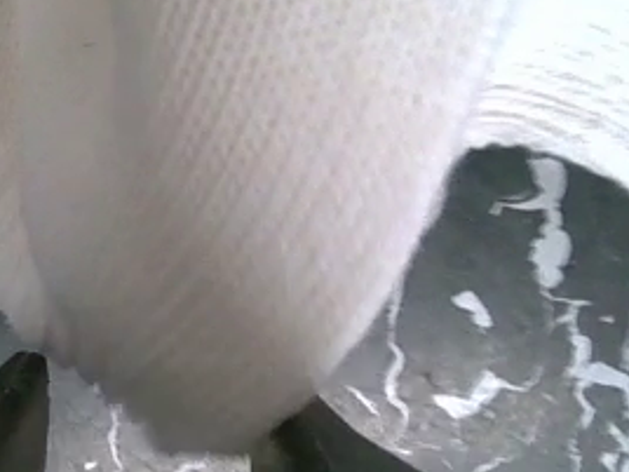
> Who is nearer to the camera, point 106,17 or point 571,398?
point 106,17
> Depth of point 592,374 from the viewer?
21.7 centimetres
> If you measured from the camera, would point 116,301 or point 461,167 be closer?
point 116,301
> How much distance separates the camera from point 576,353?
21.3 centimetres
